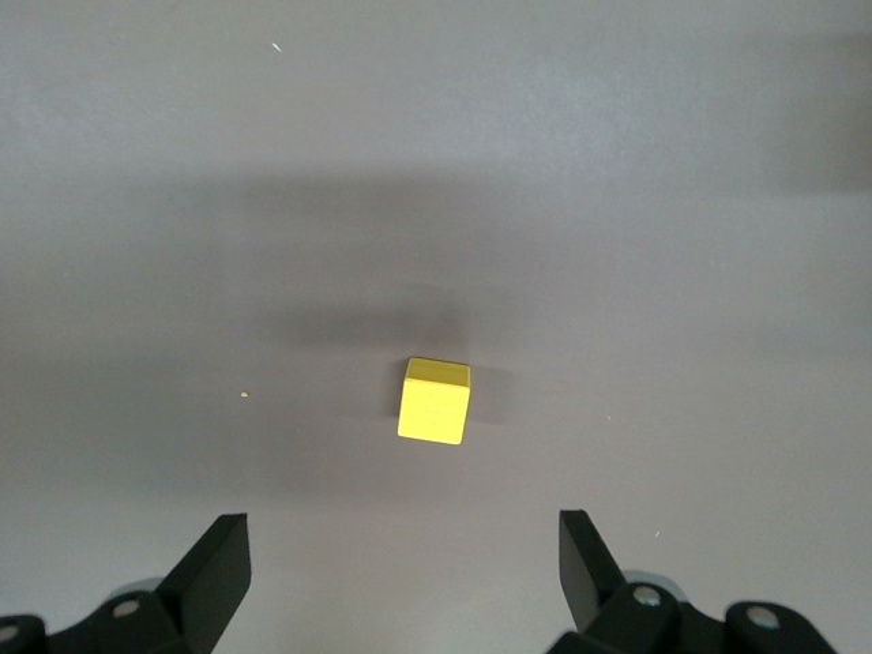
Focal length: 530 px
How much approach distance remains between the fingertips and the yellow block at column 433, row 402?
approximately 23.3 cm

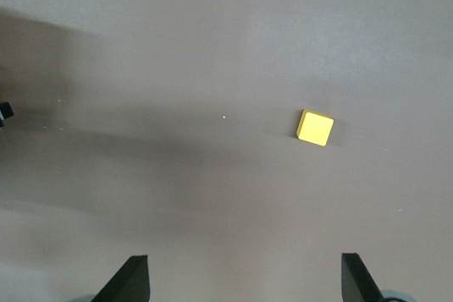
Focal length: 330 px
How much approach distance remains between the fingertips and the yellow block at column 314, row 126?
approximately 40.8 cm

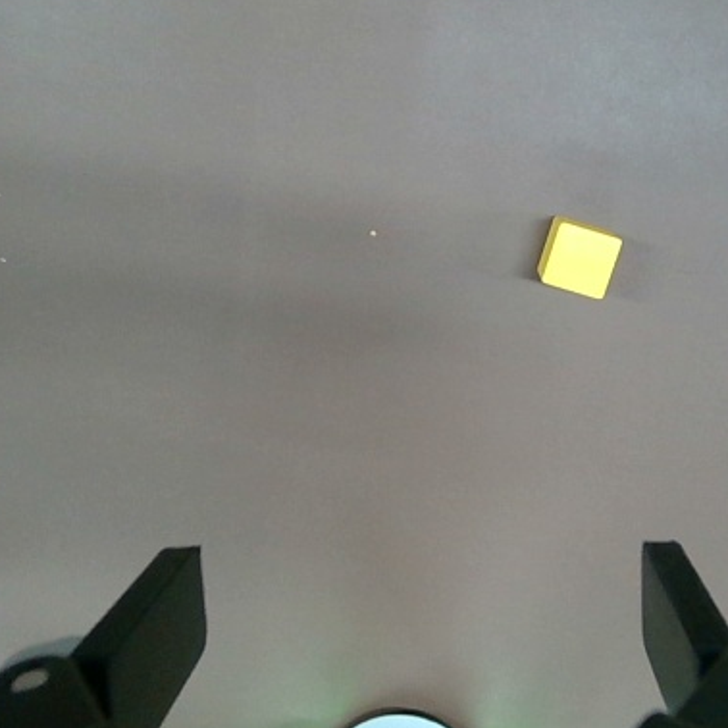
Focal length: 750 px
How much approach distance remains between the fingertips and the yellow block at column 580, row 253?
approximately 40.9 cm

